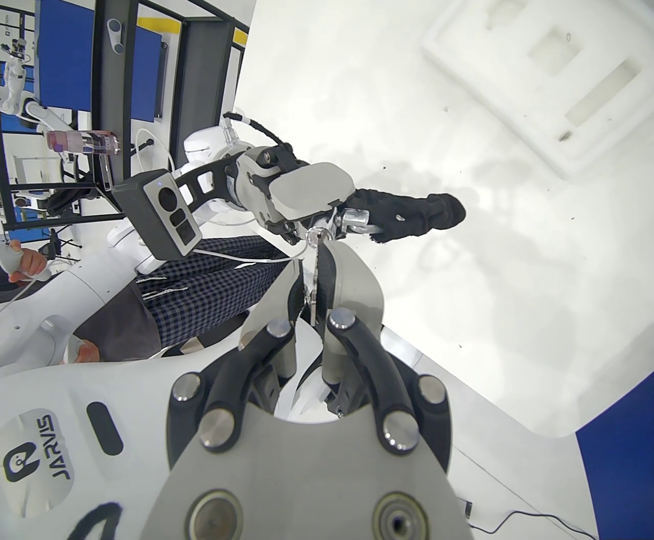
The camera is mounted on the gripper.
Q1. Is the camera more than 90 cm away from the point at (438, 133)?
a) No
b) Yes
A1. a

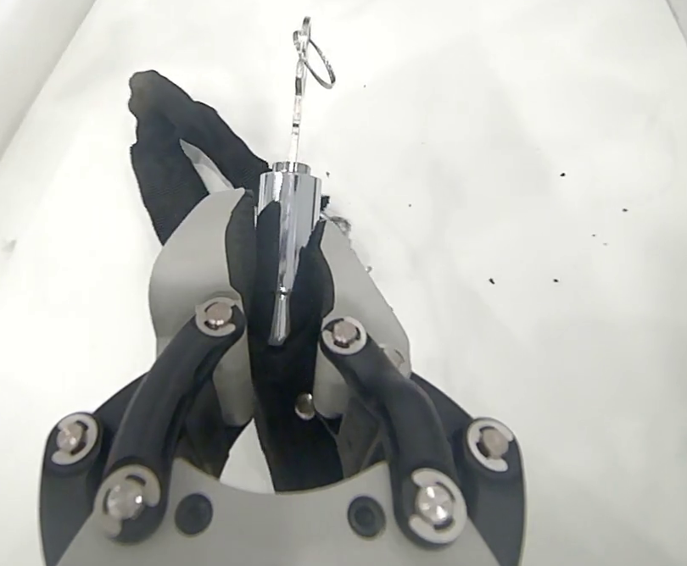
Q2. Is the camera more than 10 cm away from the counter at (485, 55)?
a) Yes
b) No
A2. a

